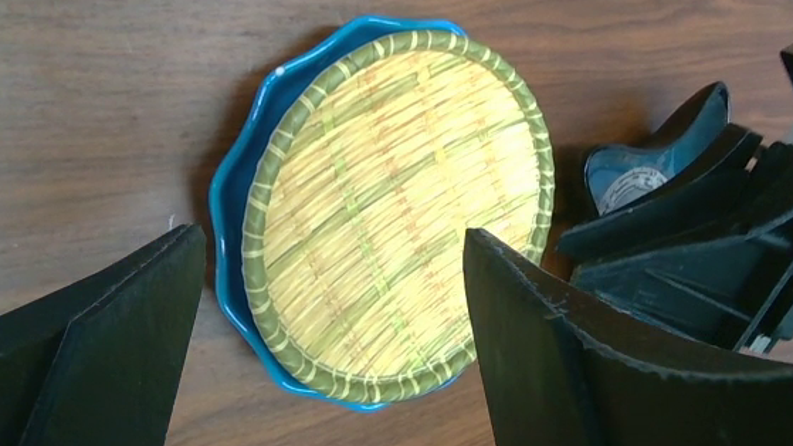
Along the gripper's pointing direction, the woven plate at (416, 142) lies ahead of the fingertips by 9.8 centimetres.
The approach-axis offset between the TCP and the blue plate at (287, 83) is 10.0 centimetres.
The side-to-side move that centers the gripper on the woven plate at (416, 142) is 3.4 centimetres to the right.
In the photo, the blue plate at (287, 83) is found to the left of the gripper.
